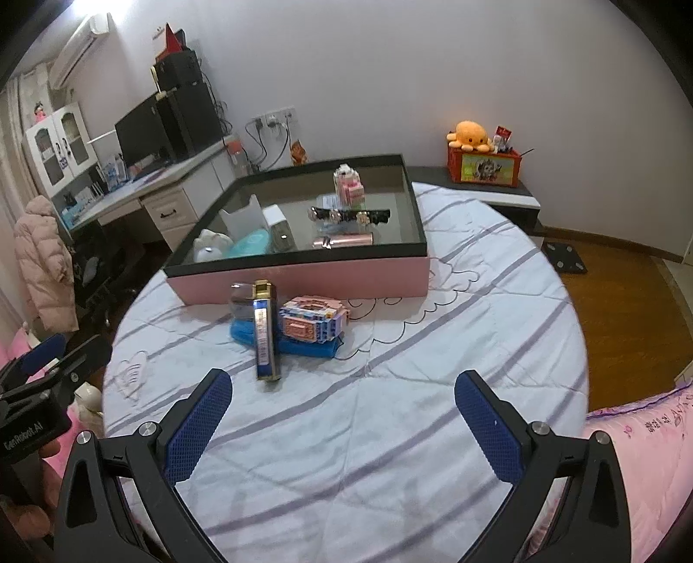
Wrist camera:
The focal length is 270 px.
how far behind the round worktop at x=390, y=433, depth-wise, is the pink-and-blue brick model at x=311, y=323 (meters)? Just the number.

0.034

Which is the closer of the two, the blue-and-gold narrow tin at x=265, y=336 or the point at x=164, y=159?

blue-and-gold narrow tin at x=265, y=336

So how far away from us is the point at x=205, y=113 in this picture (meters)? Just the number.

0.968

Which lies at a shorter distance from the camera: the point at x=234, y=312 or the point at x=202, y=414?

point at x=202, y=414

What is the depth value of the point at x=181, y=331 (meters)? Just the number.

0.256

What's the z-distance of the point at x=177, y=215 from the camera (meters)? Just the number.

1.004

